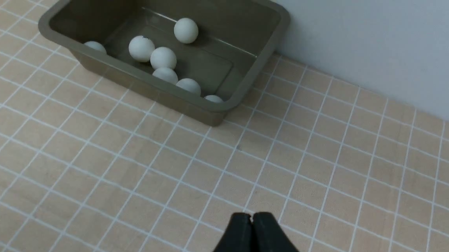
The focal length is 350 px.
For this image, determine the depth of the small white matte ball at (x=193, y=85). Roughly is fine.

The distance between the camera and the small white matte ball at (x=193, y=85) comes out to 53 cm.

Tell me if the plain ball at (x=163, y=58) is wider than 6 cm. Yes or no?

No

